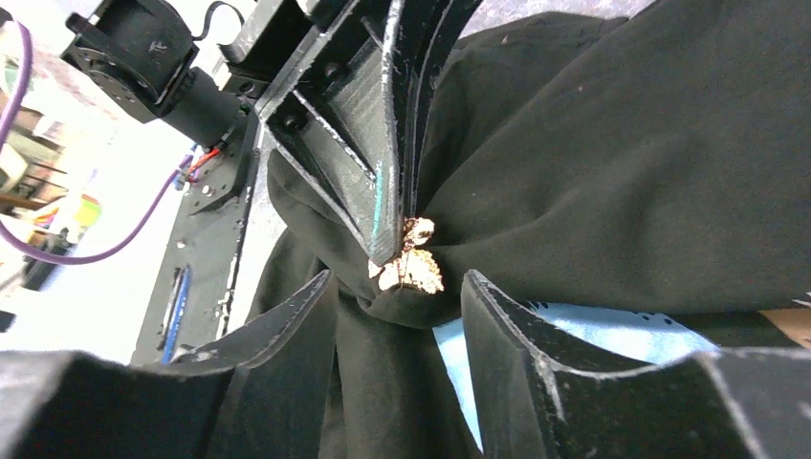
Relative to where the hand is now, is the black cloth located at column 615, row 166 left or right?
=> right
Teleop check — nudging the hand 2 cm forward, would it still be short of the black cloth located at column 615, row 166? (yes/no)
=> Yes.
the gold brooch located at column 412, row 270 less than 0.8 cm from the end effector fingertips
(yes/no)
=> No.
